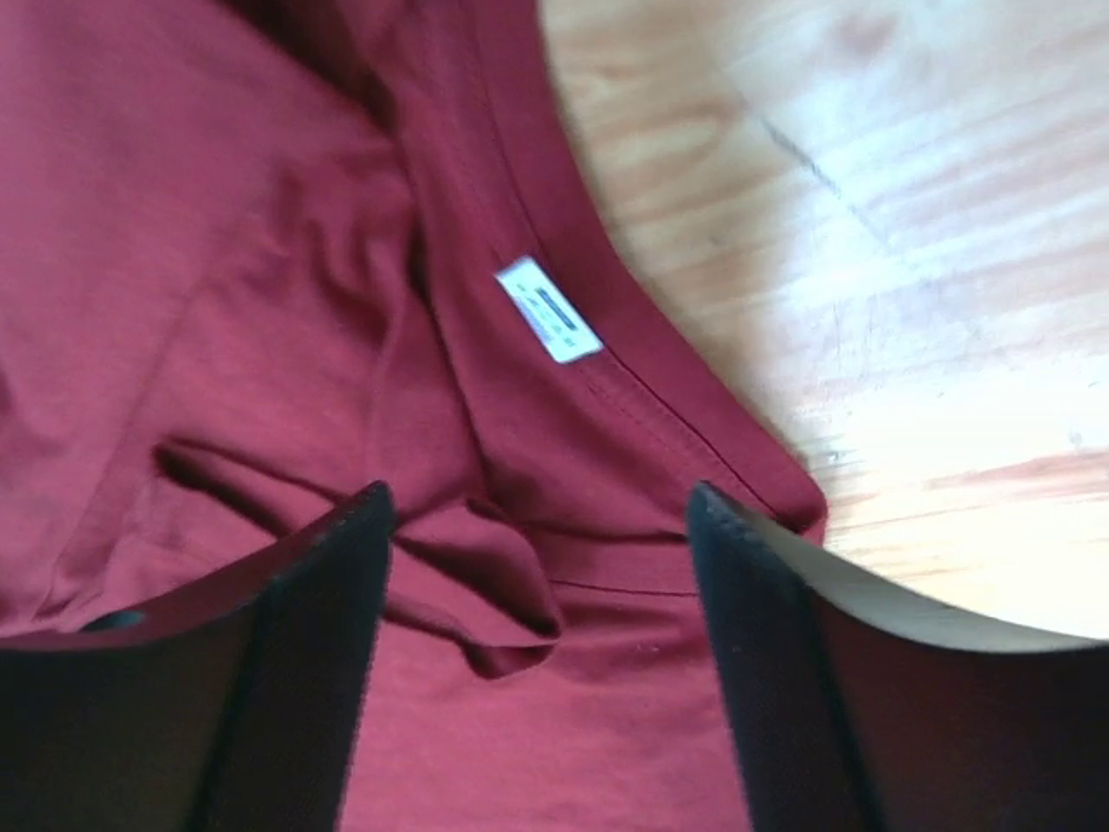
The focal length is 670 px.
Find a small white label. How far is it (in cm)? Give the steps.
Pixel: (548, 312)
Edges: (513, 265), (581, 356)
Apparent size = sqrt((581 - 513)^2 + (356 - 265)^2) = 114 px
Actual size: about 2.7 cm
Distance from the camera = focal length * actual size / apparent size = 670 * 2.7 / 114 = 15.9 cm
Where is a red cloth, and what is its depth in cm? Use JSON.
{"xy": [267, 203], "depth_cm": 16.8}
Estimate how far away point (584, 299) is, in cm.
16.5
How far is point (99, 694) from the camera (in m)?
0.05
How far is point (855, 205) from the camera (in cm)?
14.6
